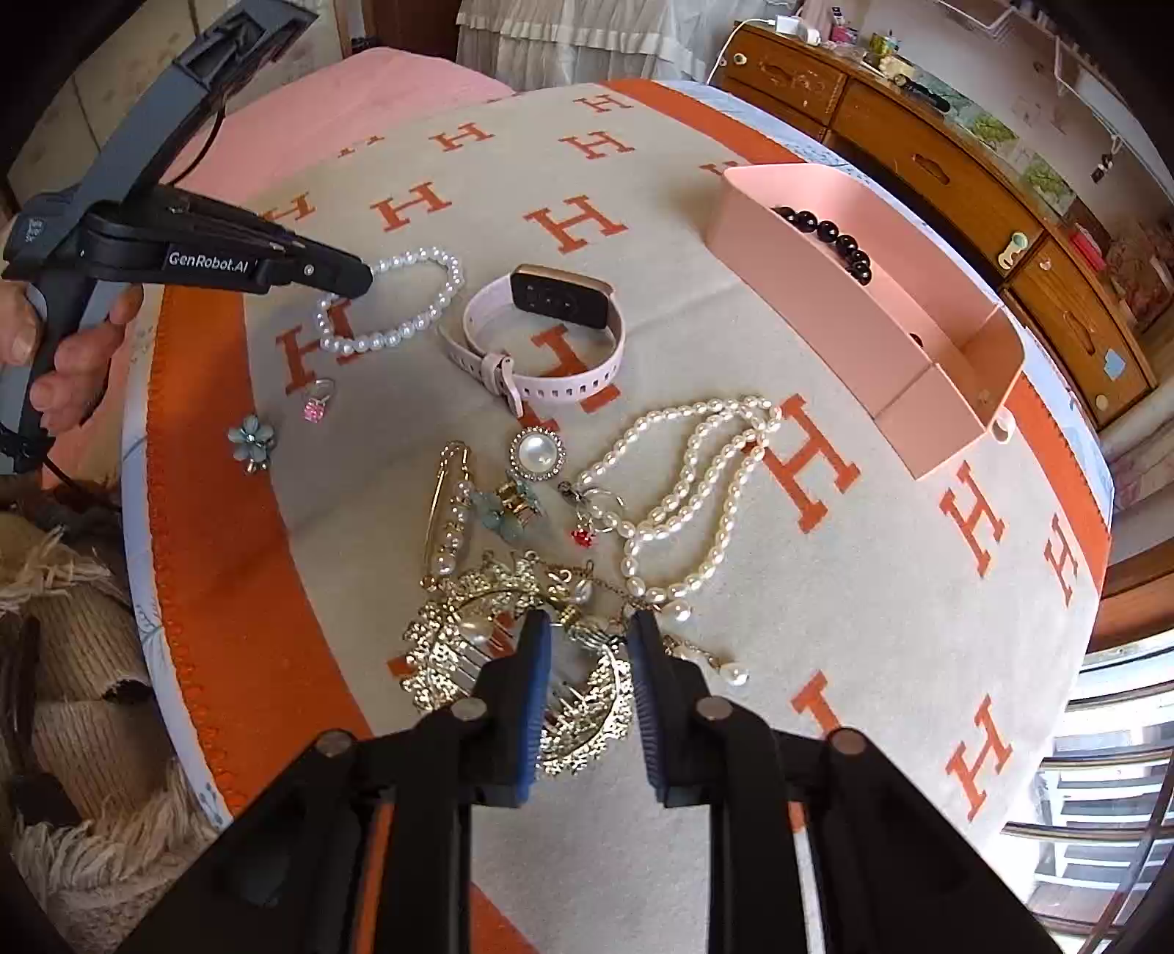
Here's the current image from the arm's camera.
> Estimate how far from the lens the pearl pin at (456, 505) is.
5.9 in
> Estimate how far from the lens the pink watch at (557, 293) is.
6.7 in
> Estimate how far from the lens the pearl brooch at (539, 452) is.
6.2 in
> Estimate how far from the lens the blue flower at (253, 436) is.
5.7 in
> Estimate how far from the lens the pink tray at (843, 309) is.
6.3 in
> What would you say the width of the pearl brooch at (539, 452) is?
0.8 in
